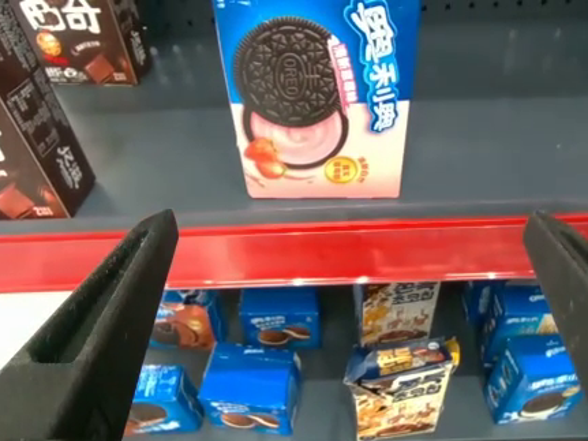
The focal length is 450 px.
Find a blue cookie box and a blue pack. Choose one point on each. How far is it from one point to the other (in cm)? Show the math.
Blue cookie box: at (274, 307), depth ~ 60.6 cm
Blue pack: at (531, 388), depth ~ 50.1 cm
Difference across the image ~ 30.9 cm
Depth difference = 60.6 - 50.1 = 10.5 cm
Straight-line distance = sqrt(difference across the image**2 + depth difference**2) = sqrt(30.9**2 + 10.5**2) = 32.6 cm
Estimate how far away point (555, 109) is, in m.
0.331
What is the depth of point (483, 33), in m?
0.425
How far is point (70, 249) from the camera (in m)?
0.267
